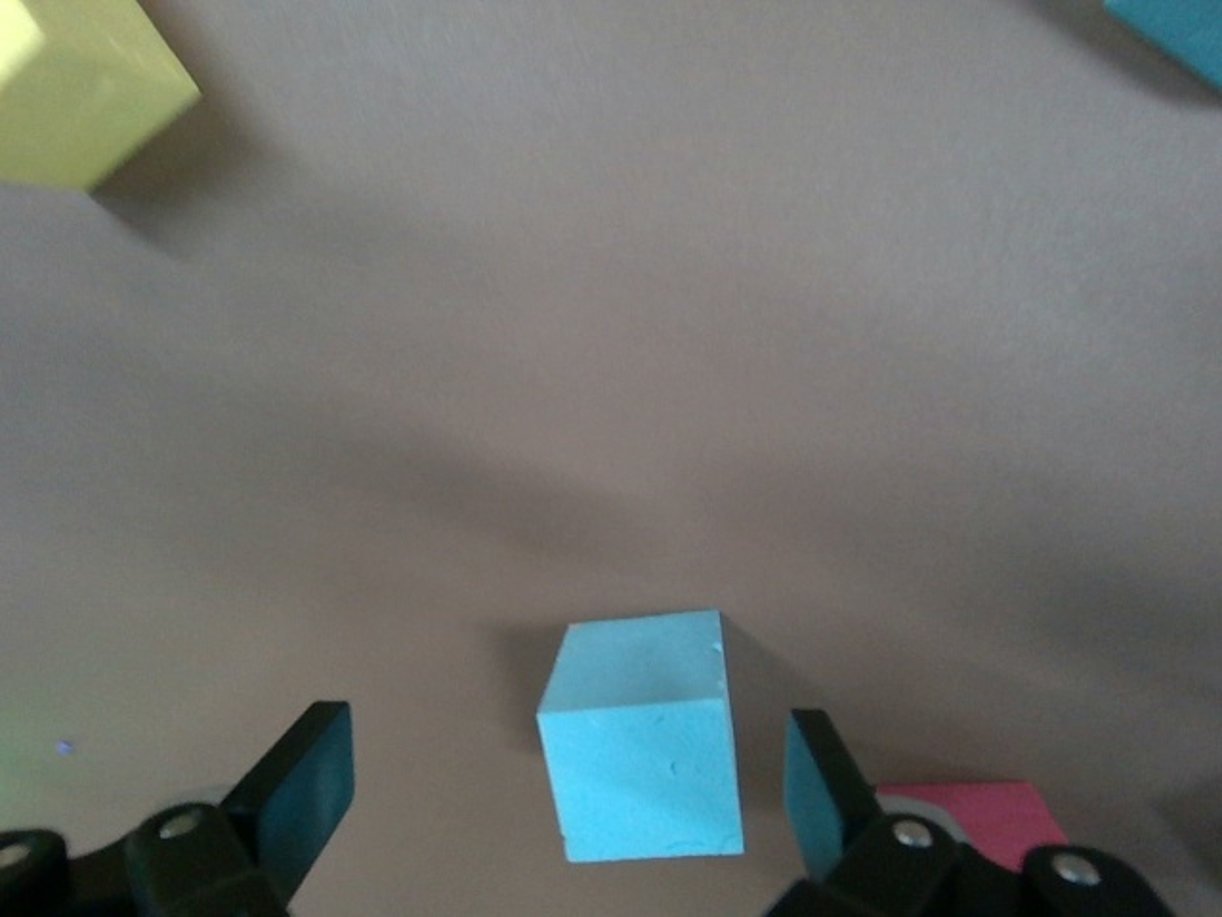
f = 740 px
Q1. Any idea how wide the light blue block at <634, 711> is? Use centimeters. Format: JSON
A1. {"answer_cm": 5.9}

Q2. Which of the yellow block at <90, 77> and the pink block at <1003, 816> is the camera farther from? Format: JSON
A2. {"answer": "pink block"}

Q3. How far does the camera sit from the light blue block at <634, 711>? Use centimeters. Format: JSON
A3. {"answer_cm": 22.7}

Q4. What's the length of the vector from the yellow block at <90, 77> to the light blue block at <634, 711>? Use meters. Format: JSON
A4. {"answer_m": 0.242}

